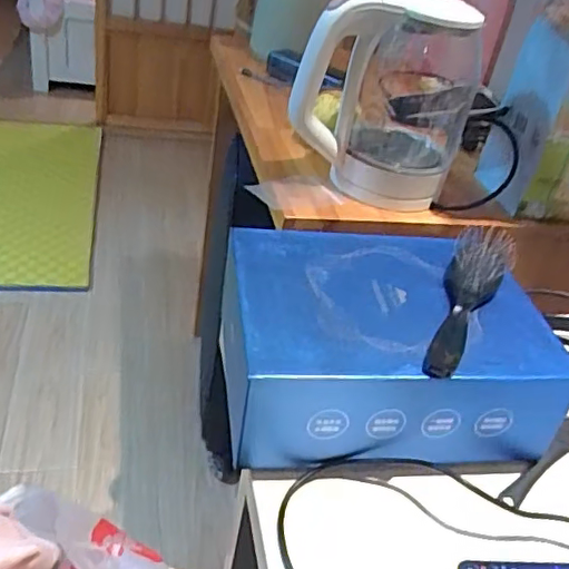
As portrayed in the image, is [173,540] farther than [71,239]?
No

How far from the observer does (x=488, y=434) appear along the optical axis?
43.9 centimetres

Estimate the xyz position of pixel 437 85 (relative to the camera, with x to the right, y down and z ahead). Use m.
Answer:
(0.284, -0.371, 1.162)

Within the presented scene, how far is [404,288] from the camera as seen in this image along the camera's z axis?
0.473 metres

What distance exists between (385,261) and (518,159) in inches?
16.47

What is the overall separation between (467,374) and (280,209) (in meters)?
0.361

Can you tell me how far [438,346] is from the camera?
410mm

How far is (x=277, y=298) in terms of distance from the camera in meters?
0.446

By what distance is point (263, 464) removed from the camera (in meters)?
0.426

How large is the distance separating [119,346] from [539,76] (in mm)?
1316

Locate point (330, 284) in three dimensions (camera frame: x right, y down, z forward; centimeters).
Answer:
(3.4, 0.0, 46.5)

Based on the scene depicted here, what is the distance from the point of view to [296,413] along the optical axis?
417mm

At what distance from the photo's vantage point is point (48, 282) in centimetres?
185.6

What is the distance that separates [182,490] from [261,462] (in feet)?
3.346

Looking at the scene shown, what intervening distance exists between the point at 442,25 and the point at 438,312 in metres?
0.372

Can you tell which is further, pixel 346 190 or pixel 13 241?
pixel 13 241

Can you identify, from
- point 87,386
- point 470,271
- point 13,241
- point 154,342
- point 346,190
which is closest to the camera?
point 470,271

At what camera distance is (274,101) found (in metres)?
1.008

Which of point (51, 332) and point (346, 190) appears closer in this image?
point (346, 190)

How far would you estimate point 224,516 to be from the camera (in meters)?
1.322

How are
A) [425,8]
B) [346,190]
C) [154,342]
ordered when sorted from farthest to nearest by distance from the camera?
1. [154,342]
2. [346,190]
3. [425,8]

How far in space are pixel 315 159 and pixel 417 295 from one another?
1.353 feet

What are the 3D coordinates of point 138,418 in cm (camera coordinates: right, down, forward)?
(-34.7, 31.8, 153.8)
